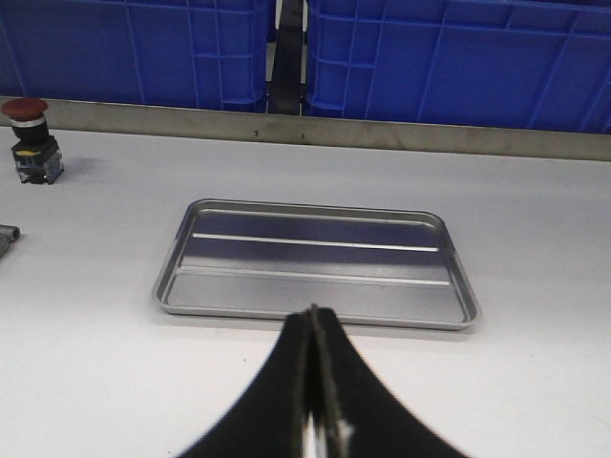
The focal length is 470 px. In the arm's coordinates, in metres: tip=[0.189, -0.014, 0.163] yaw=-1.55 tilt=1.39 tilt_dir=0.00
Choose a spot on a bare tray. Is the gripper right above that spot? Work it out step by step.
Bare tray: at (171, 276)
Where the gripper would land: below the image
Error right in the image ≈ -0.095 m
Error up in the image ≈ 0.204 m
Image right, in the arm's axes = (cos(yaw), sin(yaw)) = (cos(-1.55), sin(-1.55)) = (0.021, -1.000)
Image up, in the arm's axes = (-sin(yaw), cos(yaw)) = (1.000, 0.021)
Move = error right * image right + error up * image up = -0.095 * (0.021, -1.000) + 0.204 * (1.000, 0.021) = (0.202, 0.099) m
Target = tip + move = (0.189, -0.014) + (0.202, 0.099) = (0.391, 0.085) m
Length of the move = sqrt(0.202^2 + 0.099^2) = 0.225 m
Lined up (within 0.02 m)? 0.225 >= 0.02, so no
